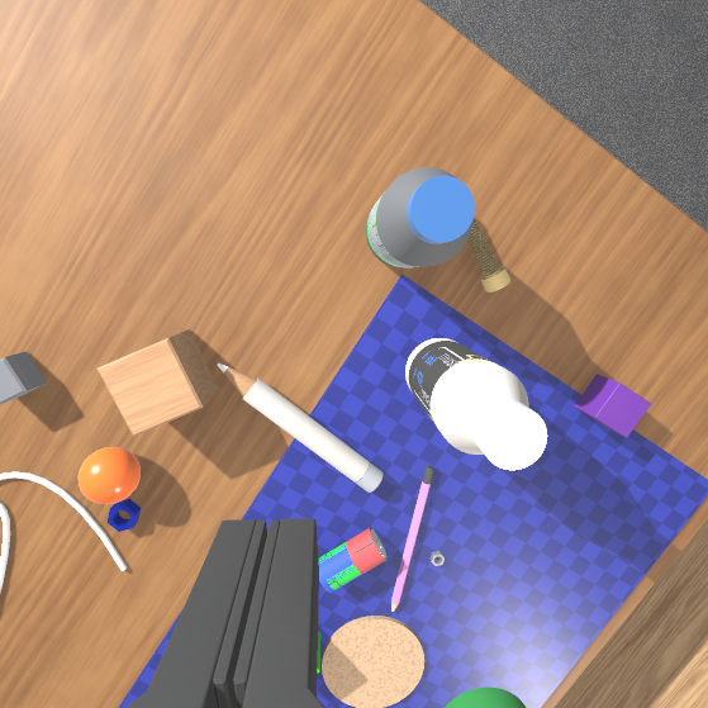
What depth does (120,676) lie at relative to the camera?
38.5 centimetres

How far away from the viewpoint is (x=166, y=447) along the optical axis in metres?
0.35

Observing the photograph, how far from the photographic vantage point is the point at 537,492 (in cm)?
37.6

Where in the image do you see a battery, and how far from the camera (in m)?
[351,560], 0.349 m

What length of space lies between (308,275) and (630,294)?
241mm

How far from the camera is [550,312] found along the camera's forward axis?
35.4 cm

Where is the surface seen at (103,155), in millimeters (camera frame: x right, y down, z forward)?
(-168, -133, 316)

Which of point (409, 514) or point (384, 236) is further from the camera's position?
point (409, 514)

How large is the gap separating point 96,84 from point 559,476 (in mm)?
434

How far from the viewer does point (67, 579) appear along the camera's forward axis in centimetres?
36.7

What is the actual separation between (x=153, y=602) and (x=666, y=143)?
1.27 m

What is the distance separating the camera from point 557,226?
343 mm

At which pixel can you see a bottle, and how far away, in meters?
(475, 403), 0.231 meters

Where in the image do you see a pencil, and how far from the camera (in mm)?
(412, 536), 368 mm

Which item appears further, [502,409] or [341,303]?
[341,303]

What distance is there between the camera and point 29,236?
0.32m

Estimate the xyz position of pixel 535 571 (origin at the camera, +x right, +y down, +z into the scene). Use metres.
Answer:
(0.149, 0.179, 0.388)

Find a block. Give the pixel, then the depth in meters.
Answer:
(160,383), 0.296 meters

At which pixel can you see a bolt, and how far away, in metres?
(486, 262), 0.330 metres

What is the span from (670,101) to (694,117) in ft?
0.22

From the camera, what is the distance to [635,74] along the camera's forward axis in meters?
1.01

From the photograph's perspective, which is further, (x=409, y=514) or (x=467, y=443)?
(x=409, y=514)

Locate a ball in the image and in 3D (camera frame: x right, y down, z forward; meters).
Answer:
(109, 475), at (-0.164, 0.081, 0.317)
